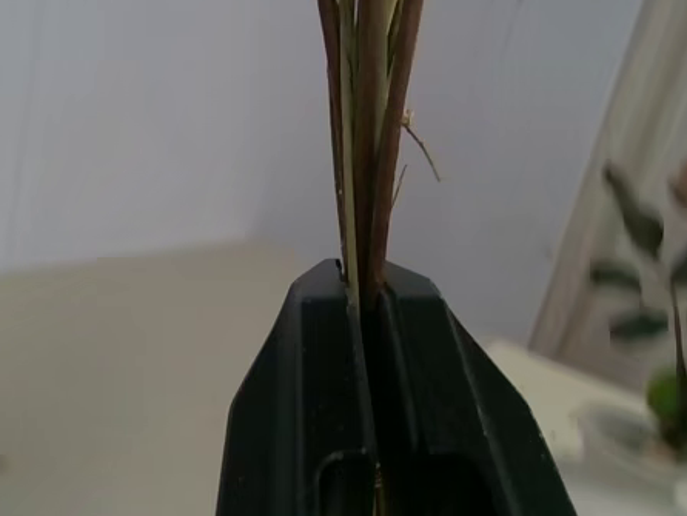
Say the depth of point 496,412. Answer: Approximately 6.7 cm
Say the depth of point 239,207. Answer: Approximately 85.6 cm
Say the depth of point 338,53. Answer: Approximately 8.2 cm
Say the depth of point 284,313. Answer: Approximately 7.8 cm
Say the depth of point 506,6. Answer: Approximately 102.2 cm
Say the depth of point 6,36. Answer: Approximately 48.7 cm
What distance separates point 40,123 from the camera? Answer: Approximately 54.4 cm
